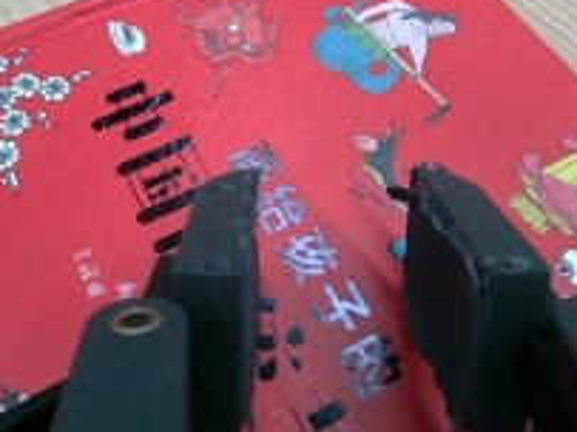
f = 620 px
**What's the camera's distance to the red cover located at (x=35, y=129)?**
13.1 cm

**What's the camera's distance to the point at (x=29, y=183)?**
12.5 cm

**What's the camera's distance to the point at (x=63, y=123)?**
13.2 cm

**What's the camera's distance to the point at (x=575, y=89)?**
13.3 cm

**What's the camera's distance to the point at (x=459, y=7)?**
14.5 cm

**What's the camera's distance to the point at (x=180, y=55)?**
14.0 cm

